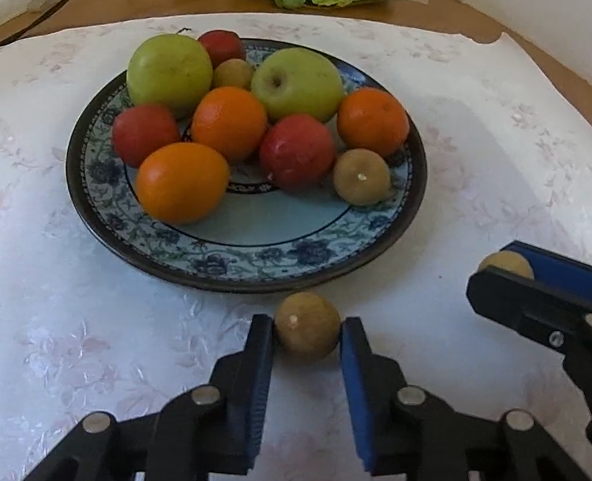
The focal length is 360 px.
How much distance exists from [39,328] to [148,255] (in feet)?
0.189

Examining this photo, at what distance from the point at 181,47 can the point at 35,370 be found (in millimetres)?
154

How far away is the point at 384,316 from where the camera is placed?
14.0 centimetres

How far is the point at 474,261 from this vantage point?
0.161 metres

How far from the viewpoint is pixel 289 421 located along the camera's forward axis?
0.371ft

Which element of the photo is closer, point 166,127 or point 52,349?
point 52,349

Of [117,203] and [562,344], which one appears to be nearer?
[562,344]

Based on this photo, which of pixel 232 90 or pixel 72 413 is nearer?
pixel 72 413

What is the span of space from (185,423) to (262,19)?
1.045ft

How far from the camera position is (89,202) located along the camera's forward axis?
0.426 feet

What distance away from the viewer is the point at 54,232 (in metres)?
0.137

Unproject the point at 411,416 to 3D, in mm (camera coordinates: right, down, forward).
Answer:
(25, 39, 70)

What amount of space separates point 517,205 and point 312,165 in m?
0.134

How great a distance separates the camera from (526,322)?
0.309 feet

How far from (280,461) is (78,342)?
85mm

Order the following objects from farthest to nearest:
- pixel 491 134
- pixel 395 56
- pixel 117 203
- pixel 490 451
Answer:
pixel 395 56
pixel 491 134
pixel 117 203
pixel 490 451

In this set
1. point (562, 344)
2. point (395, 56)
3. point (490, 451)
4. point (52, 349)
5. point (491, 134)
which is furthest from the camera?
point (395, 56)

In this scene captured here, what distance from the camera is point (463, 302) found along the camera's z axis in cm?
14.8

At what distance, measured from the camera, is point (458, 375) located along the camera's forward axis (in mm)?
129

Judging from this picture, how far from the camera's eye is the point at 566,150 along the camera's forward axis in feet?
0.758

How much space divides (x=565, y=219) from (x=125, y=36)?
36.3 centimetres

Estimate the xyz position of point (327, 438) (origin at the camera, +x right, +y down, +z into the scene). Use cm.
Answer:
(1.1, 6.9, 11.1)

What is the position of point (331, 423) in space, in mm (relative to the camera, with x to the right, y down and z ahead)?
(12, 64, 114)
